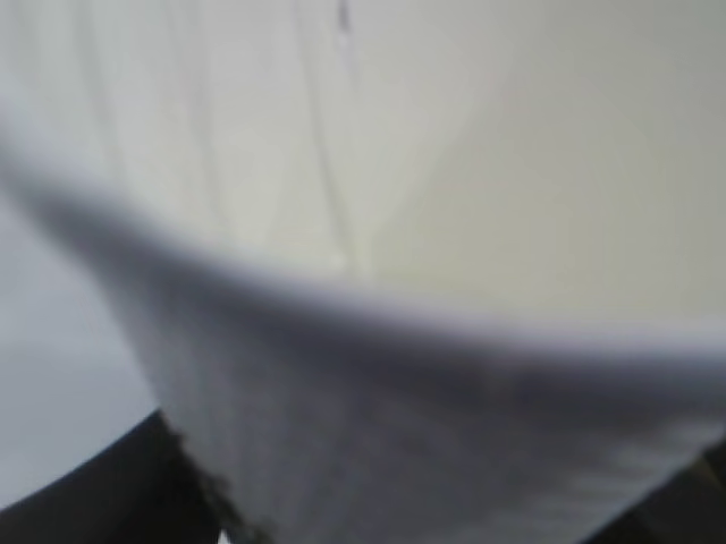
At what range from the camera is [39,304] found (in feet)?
1.25

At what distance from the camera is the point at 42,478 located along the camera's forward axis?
0.29 metres

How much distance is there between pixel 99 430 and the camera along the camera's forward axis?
0.32m

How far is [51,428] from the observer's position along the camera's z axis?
0.31 metres

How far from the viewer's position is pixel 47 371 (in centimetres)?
34.2

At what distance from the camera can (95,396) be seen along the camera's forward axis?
339 mm

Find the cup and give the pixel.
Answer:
(454, 170)
